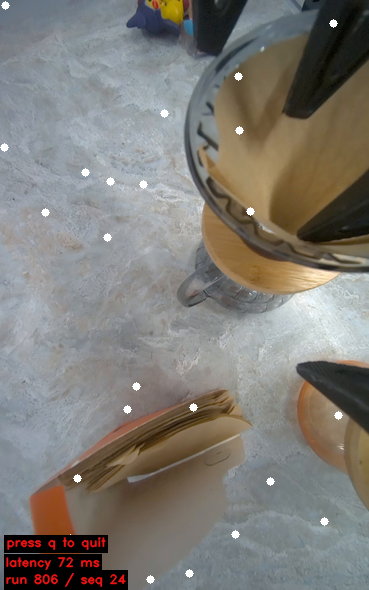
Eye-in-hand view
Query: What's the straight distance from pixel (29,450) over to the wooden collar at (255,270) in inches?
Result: Around 10.8 inches.
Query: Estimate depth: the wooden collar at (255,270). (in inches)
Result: Around 5.3 inches.
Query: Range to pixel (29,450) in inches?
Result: Around 8.5 inches.
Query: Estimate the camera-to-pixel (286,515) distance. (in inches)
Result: Around 8.0 inches.
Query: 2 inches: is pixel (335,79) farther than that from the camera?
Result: Yes.
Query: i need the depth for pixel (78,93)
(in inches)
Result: Around 11.5 inches.
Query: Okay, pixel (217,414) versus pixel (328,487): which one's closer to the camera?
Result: Pixel (217,414).
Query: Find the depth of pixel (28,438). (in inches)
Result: Around 8.5 inches.
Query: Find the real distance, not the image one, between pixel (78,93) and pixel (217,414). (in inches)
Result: Around 17.4 inches.
